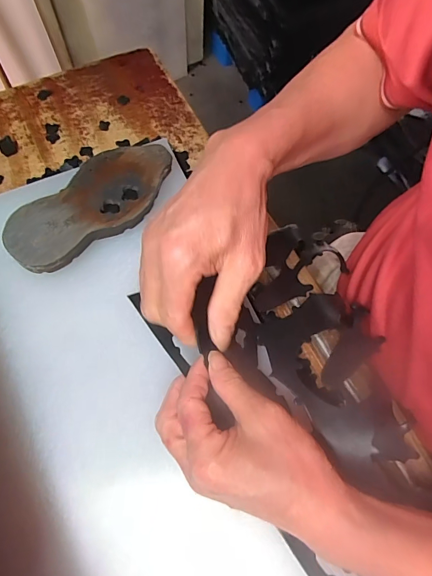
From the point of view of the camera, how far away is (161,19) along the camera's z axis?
4.912ft

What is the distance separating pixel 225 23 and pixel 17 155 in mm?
1376

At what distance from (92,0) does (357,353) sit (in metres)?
1.601

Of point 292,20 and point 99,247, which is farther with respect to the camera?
point 292,20

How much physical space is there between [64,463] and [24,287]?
0.164m

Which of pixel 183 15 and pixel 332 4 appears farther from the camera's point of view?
pixel 183 15

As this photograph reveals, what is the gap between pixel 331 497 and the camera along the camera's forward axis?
0.218 meters

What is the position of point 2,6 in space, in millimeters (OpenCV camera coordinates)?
(-695, -912, 1186)

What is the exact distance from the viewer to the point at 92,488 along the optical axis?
0.284 m

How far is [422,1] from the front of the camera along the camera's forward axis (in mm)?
247

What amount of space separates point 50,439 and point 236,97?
1.591 meters

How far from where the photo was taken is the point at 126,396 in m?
0.315

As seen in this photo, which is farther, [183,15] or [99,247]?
[183,15]

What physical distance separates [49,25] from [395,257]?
1.546 m

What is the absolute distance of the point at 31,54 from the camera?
4.359ft

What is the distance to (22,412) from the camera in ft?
0.985

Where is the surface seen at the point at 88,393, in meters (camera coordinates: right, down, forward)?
(-0.111, 0.092, 0.315)

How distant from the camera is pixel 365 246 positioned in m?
0.386

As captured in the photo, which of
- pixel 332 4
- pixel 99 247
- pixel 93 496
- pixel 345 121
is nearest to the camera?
pixel 93 496

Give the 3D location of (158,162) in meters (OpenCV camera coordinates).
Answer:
(-0.059, -0.127, 0.375)

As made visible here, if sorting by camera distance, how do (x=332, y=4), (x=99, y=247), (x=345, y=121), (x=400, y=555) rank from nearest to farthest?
(x=400, y=555) → (x=345, y=121) → (x=99, y=247) → (x=332, y=4)

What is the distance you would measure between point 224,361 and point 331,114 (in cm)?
20.9

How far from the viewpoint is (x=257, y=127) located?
0.263 metres
